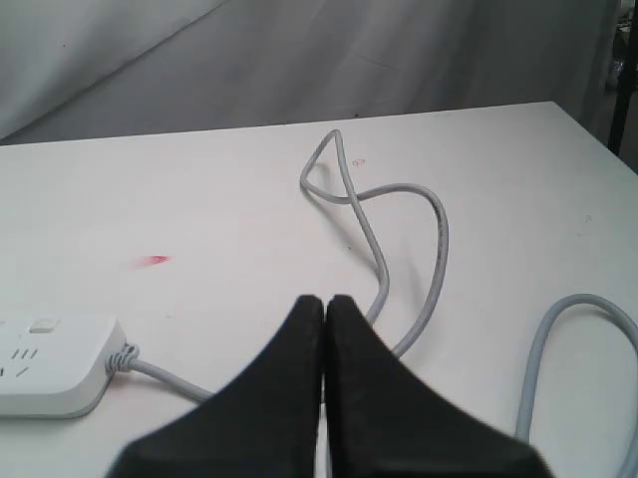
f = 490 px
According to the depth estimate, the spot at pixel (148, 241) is 0.47 m from the camera.
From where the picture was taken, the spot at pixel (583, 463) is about 0.27 m away.
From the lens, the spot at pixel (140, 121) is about 0.94 m away.
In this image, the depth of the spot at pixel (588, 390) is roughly 0.30 m.
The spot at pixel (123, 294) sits 0.41 m from the camera.
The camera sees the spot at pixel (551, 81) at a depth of 0.93 m.
